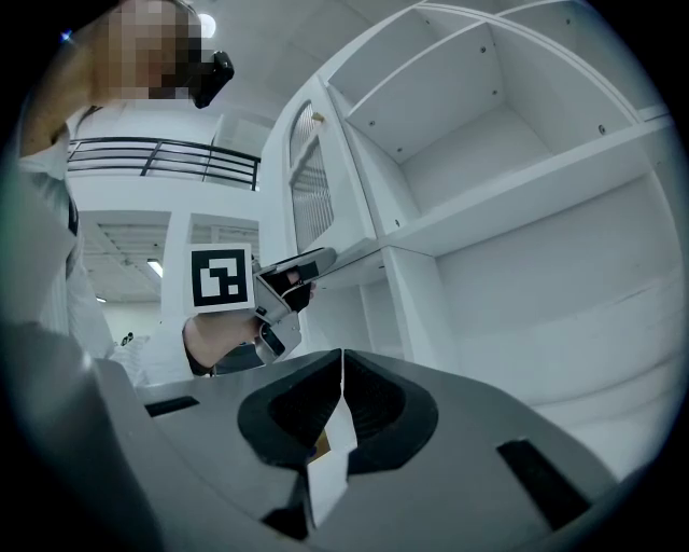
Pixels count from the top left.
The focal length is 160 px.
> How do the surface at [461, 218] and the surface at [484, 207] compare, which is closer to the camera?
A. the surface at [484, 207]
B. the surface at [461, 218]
A
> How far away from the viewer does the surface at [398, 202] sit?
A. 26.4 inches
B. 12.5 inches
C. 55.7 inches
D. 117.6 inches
B
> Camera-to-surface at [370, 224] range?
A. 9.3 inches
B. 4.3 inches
A
